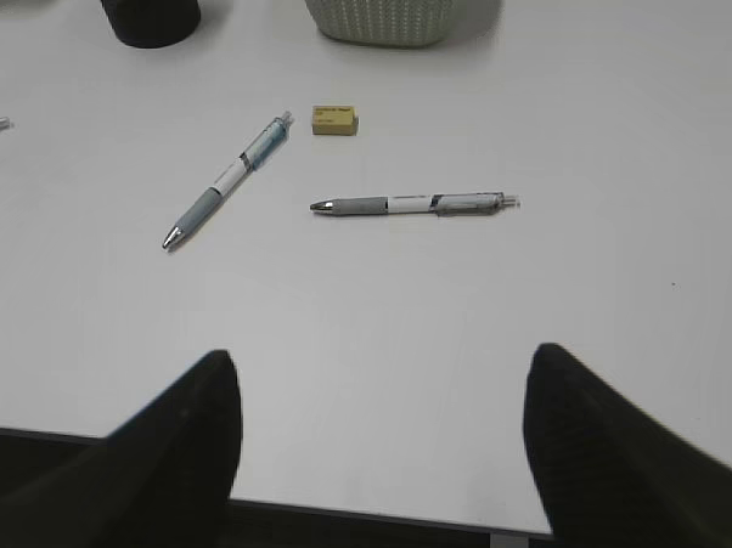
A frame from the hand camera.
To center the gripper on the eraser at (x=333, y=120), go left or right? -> left
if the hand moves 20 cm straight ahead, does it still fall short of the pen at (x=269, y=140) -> yes
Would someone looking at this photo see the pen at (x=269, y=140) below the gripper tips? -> no
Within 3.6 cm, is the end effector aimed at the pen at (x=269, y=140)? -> no
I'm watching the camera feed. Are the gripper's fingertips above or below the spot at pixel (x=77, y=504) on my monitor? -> above
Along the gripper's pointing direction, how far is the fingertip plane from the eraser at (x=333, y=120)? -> 36.3 cm
